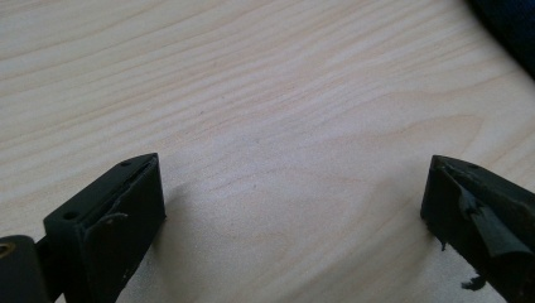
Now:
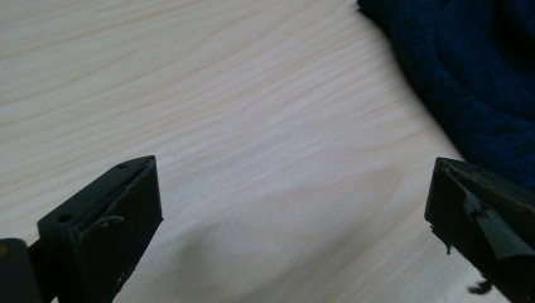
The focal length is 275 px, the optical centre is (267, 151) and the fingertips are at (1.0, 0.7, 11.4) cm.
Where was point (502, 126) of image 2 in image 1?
out of view
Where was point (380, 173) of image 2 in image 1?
[456, 119]
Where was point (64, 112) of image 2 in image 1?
[104, 56]
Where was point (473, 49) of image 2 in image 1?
out of view
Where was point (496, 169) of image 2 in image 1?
out of view
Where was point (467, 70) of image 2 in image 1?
out of view
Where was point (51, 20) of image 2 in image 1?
out of view
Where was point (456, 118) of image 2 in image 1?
out of view
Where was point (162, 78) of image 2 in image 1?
[205, 21]
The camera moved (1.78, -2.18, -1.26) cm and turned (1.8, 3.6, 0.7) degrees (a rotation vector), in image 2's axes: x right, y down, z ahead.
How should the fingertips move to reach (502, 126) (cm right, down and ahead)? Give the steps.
Same point in image 1: out of view, so can't triangulate
Estimated depth ≈ 13.2 cm
Right of the camera = (x - centre x) · depth / focal length = (502 - 267) · 13.2 / 275 = 11.3 cm
Down from the camera = (y - centre y) · depth / focal length = (126 - 151) · 13.2 / 275 = -1.2 cm
Offset = (right, down, depth) - fingertips = (11.3, -1.2, 13.2) - (1.0, 0.7, 11.4) = (10.3, -1.9, 1.8) cm
Between the fingers? no
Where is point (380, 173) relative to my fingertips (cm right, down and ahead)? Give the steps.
Same point in image 1: (456, 119)
Lens distortion: small
With the camera's turn undone = (456, 119) rotated by (-1.8, -3.6, -0.7) degrees = (431, 127)
Parallax in x = 431 - 380 = 51 px
Pixels from centre = 431 - 267 = 164 px
Depth = (focal length · move right - pixels from centre · move ahead) / parallax = (275 · 1.78 - 164 · (-1.26)) / 51 = (489.5 - (-206.64)) / 51 = 696.14 / 51 = 13.6 cm
Right of the camera = (x - centre x) · depth / focal length = (380 - 267) · 13.6 / 275 = 5.6 cm
Down from the camera = (y - centre y) · depth / focal length = (173 - 151) · 13.6 / 275 = 1.1 cm
Offset = (right, down, depth) - fingertips = (5.6, 1.1, 13.6) - (1.0, 0.7, 11.4) = (4.6, 0.4, 2.2) cm
Between the fingers? no
